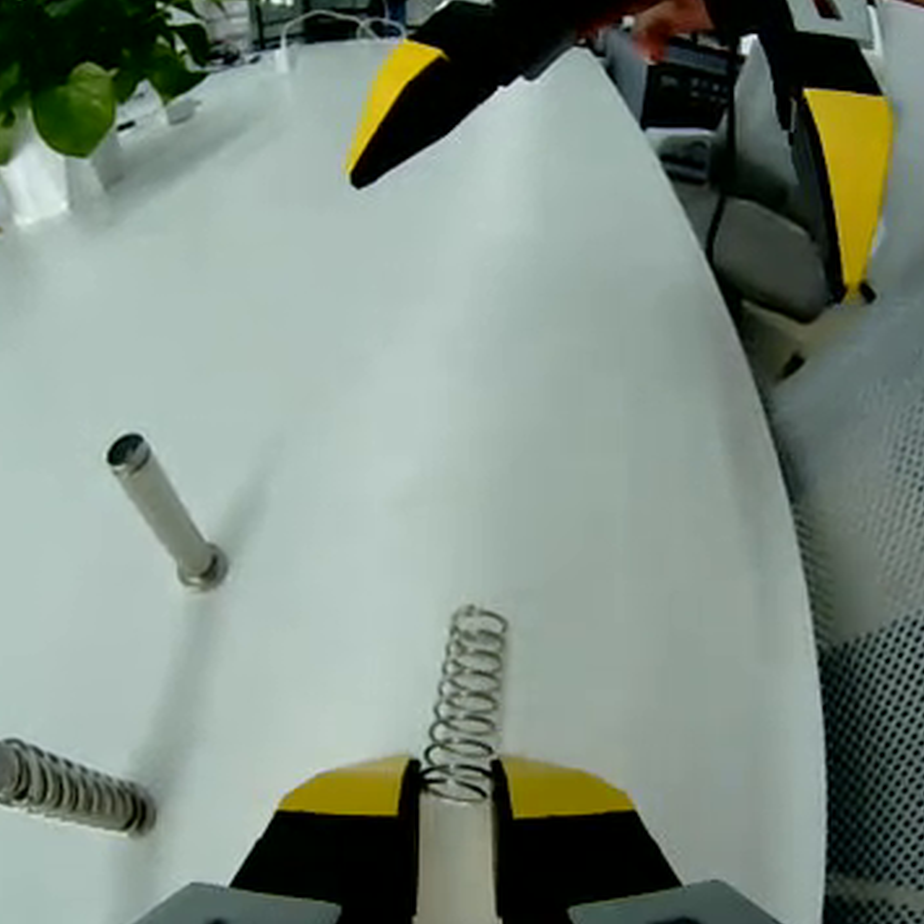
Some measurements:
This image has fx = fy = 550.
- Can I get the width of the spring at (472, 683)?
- Around 0.017 meters, I'd say.
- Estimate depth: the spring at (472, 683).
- The spring at (472, 683) sits about 0.147 meters away.
